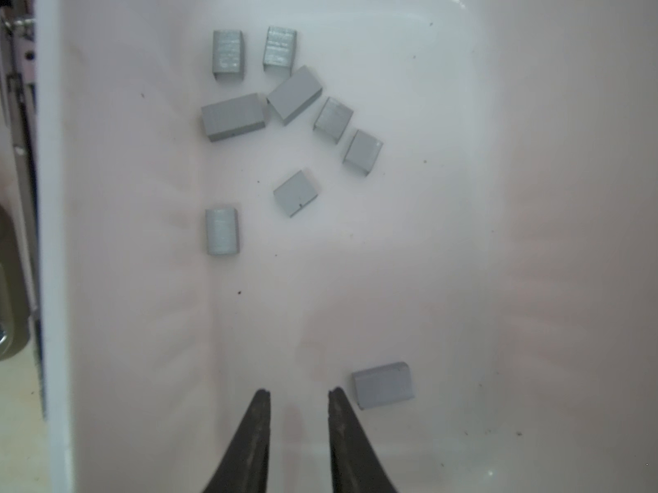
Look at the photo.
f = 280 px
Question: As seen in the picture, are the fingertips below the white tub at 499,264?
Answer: yes

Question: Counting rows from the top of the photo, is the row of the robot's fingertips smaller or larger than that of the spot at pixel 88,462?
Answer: smaller

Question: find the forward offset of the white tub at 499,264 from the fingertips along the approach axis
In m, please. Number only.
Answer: 0.047

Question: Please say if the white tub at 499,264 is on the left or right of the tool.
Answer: right

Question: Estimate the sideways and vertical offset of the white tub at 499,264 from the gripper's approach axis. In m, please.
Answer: 0.094 to the right; 0.024 up

